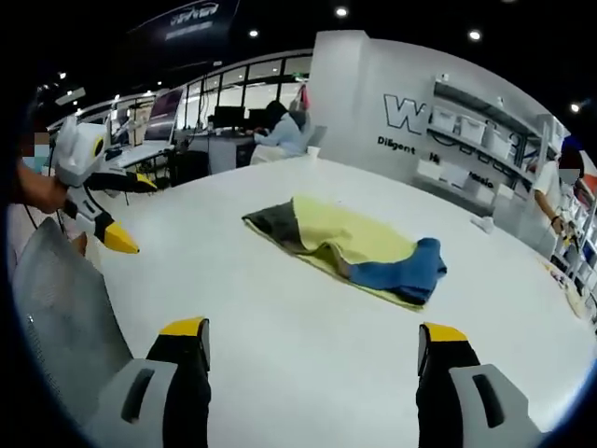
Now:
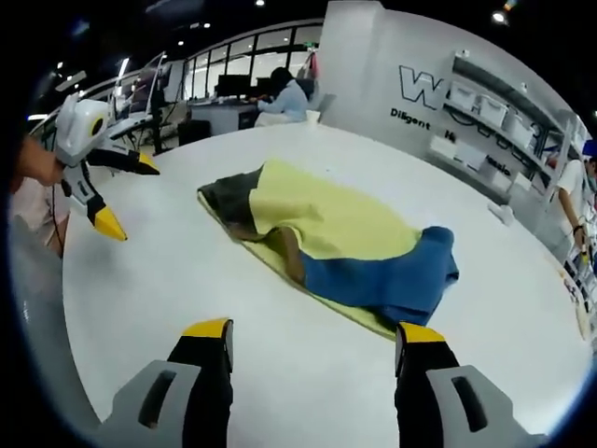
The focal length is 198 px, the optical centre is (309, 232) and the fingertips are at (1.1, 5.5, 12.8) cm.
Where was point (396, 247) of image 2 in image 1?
[401, 254]
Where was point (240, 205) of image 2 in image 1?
[291, 230]
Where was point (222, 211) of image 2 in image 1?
[276, 234]
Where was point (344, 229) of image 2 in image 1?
[366, 243]
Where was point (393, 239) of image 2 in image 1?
[398, 248]
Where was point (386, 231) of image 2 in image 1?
[393, 244]
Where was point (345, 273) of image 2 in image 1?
[373, 270]
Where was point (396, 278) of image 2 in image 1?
[405, 270]
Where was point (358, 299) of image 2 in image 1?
[384, 285]
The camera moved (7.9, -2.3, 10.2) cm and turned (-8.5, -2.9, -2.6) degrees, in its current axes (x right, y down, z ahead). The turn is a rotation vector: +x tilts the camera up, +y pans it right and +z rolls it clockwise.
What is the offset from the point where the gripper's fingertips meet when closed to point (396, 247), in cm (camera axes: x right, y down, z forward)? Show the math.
Same point in image 1: (401, 254)
Lens distortion: too large to triangulate
Depth ≈ 25.7 cm
Right of the camera ≈ 12.2 cm
Down from the camera ≈ 2.1 cm
Offset = (right, down, depth) - fingertips = (12.2, 2.1, 25.7) - (1.1, 5.5, 12.8) = (11.1, -3.4, 12.9) cm
Would closing now pinch that exact spot? no
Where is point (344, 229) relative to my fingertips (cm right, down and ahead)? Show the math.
Same point in image 1: (366, 243)
Lens distortion: small
Corrected for the turn = (366, 243) rotated by (8.5, 2.9, 2.6) degrees = (377, 216)
Parallax in x = 377 - 344 = 33 px
Pixels from centre = 377 - 309 = 68 px
Depth = (focal length · move right - pixels from centre · move ahead) / parallax = (198 · 7.9 - 68 · 10.2) / 33 = (1564.2 - 693.6) / 33 = 870.6 / 33 = 26.4 cm
Right of the camera = (x - centre x) · depth / focal length = (344 - 309) · 26.4 / 198 = 4.7 cm
Down from the camera = (y - centre y) · depth / focal length = (229 - 232) · 26.4 / 198 = -0.4 cm
Offset = (right, down, depth) - fingertips = (4.7, -0.4, 26.4) - (1.1, 5.5, 12.8) = (3.6, -5.9, 13.6) cm
Would closing now pinch that exact spot? no
